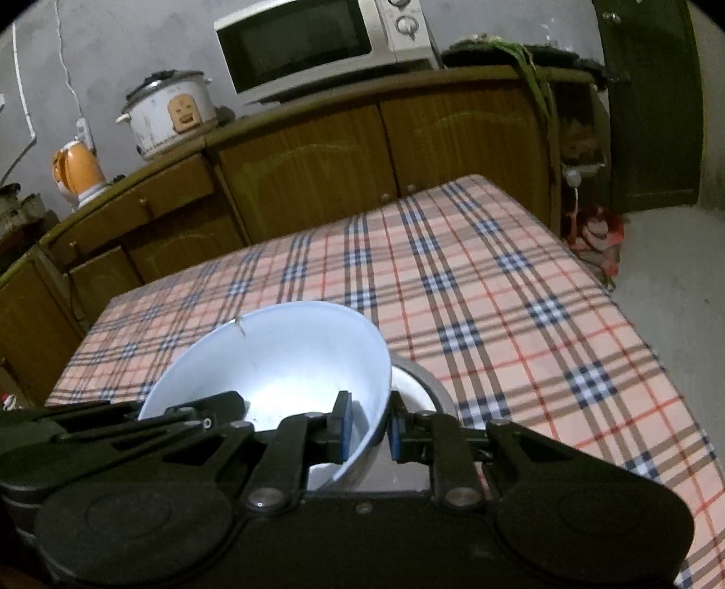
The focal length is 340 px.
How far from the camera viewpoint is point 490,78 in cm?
54.3

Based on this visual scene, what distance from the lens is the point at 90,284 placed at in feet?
2.822

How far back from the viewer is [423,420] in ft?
0.325

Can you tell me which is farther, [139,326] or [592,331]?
[139,326]

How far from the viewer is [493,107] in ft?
1.939

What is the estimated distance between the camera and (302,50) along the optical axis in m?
0.581

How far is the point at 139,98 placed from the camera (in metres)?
0.652

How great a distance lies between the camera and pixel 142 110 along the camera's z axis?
0.676 metres

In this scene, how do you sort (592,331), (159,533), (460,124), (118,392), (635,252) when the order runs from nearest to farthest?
(159,533), (592,331), (118,392), (460,124), (635,252)

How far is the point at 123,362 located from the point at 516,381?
1.891 feet

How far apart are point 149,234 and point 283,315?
0.848 meters

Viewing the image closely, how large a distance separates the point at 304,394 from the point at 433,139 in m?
0.661

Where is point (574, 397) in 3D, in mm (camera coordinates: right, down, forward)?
(183, 69, 245)

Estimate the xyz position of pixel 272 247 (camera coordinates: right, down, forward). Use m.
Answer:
(-0.177, -0.136, 0.628)

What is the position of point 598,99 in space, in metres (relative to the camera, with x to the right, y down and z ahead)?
(0.948, -0.879, 0.894)

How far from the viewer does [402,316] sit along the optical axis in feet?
1.281

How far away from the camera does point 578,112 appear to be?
71.7 centimetres

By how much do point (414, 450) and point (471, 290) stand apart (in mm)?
325

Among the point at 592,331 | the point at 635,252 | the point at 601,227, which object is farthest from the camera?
the point at 635,252

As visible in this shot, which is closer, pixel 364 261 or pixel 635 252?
pixel 364 261

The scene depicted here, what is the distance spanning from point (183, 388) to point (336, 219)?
666mm

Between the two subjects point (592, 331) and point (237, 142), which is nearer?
point (592, 331)

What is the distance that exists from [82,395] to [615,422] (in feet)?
2.366
